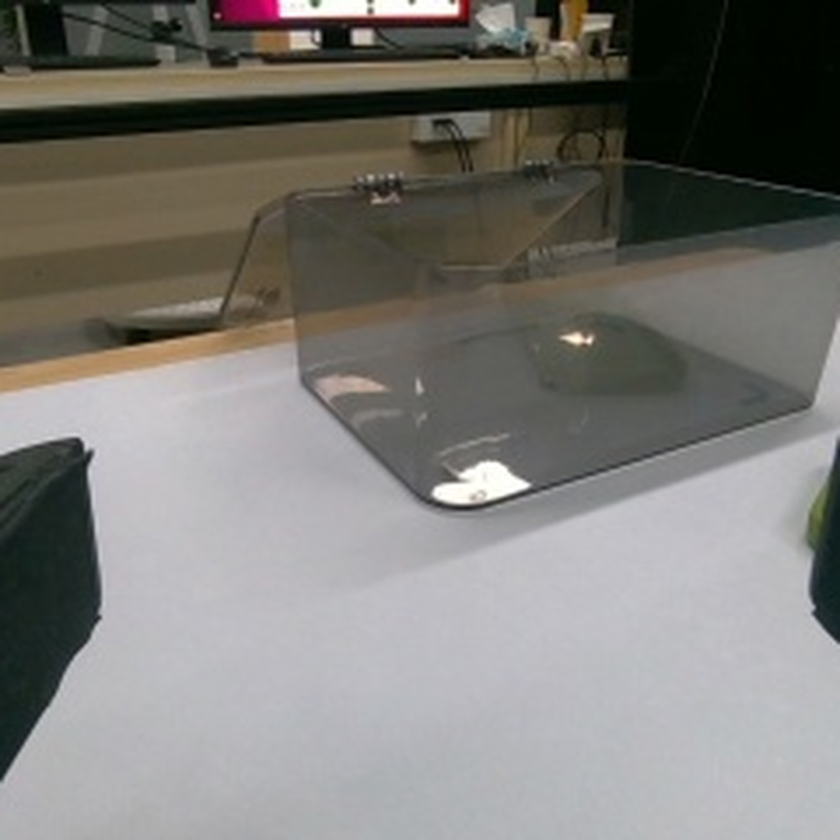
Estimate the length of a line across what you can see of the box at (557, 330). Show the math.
True size ≈ 25.3 cm
Endpoints: (299, 353), (836, 307)
Size in the image = √((836 - 299)² + (353 - 307)²) = 539 px
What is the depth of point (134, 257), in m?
1.420
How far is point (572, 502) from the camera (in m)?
0.306
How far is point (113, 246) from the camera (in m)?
1.395
